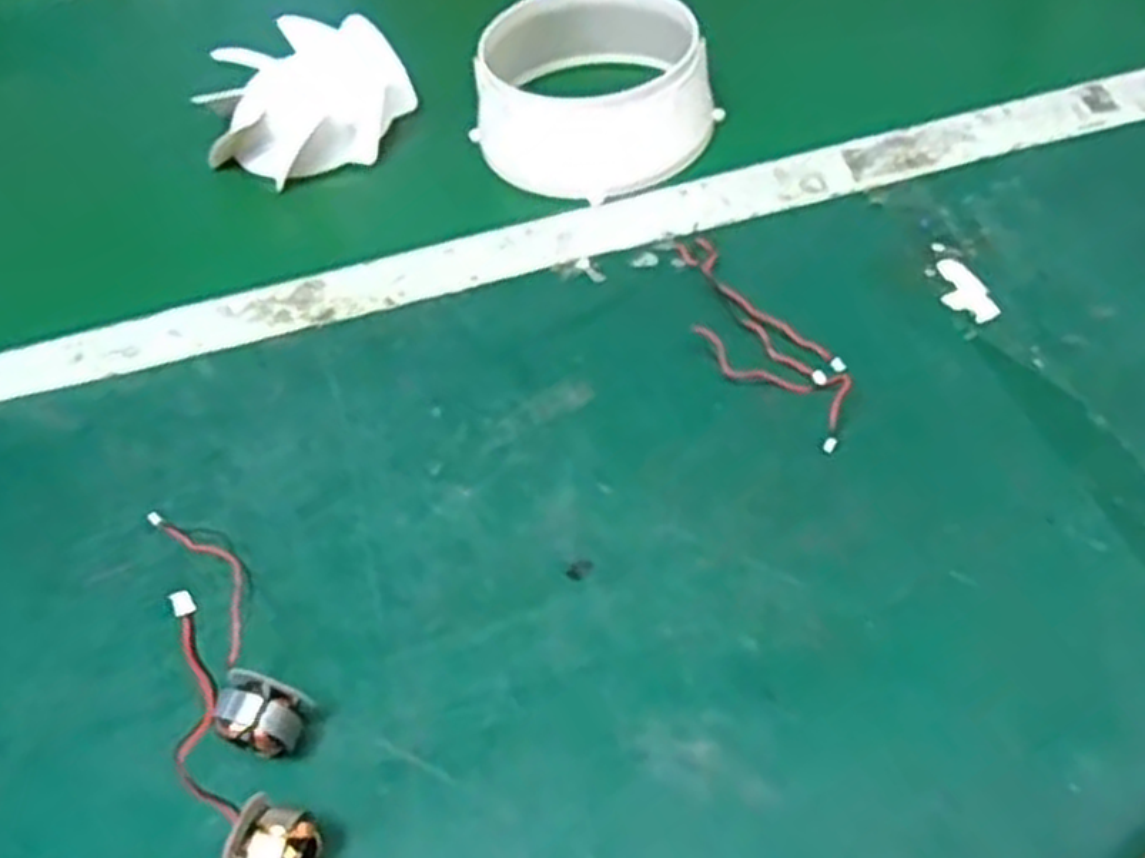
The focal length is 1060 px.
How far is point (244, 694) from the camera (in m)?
0.37
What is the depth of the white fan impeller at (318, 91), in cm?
58.3
